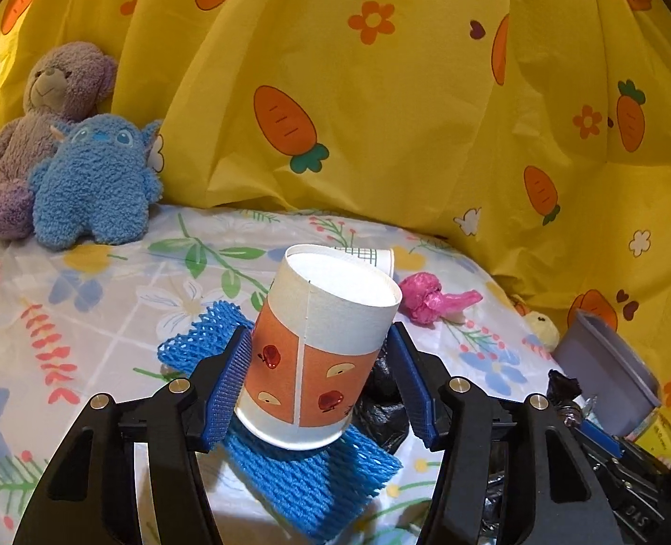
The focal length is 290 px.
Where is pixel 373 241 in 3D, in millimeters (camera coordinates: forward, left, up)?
(450, -61, 49)

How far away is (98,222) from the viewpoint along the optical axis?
0.252 metres

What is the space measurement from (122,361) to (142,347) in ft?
0.075

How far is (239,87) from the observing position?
293mm

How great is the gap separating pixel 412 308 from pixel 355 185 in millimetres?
239

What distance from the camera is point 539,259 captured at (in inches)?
23.64

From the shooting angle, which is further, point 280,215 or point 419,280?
point 280,215

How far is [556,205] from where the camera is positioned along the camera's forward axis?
0.522 meters

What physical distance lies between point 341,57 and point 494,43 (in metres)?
0.240

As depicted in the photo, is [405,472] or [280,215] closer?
[405,472]

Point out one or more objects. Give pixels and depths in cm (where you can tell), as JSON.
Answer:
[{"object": "purple bear", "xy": [35, 125]}, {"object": "yellow carrot curtain", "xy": [394, 101], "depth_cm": 36.5}, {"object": "blue foam net", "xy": [304, 474]}, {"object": "blue plush", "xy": [97, 181], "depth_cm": 23.7}]

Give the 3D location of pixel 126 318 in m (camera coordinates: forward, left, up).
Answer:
(0.203, 0.183, -0.043)

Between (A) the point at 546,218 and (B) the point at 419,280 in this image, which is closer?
(B) the point at 419,280

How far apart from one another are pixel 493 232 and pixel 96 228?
0.677 metres

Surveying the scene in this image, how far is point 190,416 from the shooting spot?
0.065m

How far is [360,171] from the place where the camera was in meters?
0.447

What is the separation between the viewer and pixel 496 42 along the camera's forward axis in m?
0.263

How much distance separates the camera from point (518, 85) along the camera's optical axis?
39.8 centimetres
